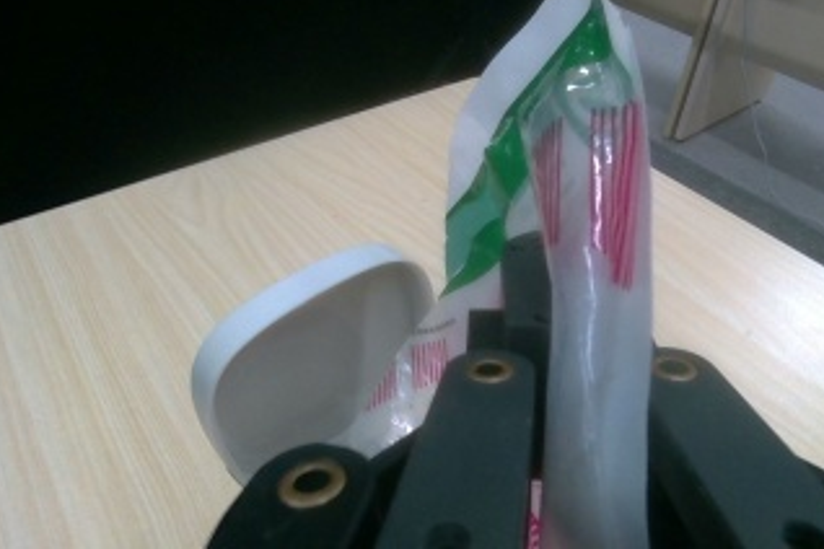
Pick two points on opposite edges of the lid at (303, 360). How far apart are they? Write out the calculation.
True size ~ 7.2 cm
Endpoints: (202, 421), (427, 287)
Size in the image = sqrt((427 - 202)**2 + (421 - 287)**2) = 262 px
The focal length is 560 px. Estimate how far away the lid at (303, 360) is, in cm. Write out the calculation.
Distance = focal length * true size / size in the image = 560 * 7.2 / 262 = 15.4 cm
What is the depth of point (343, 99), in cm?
88.2
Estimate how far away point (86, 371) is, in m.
0.32
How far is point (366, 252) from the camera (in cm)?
16.0
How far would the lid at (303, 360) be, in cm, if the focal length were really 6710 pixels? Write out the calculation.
Distance = focal length * true size / size in the image = 6710 * 7.2 / 262 = 184.4 cm
